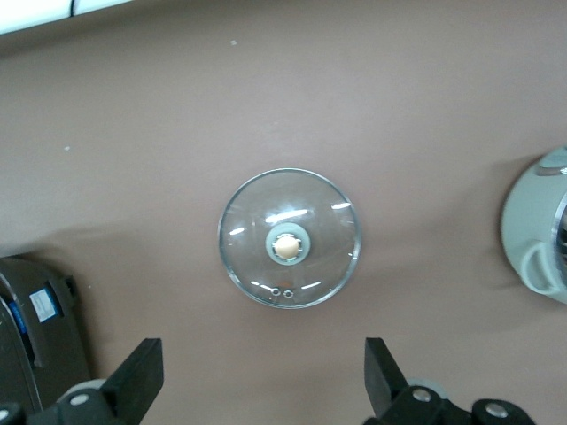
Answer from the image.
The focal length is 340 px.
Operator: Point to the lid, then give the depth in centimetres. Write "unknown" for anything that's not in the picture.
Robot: column 288, row 243, 52.3 centimetres
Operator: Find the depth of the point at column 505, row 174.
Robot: around 55.7 centimetres
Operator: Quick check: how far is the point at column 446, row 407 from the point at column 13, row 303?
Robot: around 56.0 centimetres
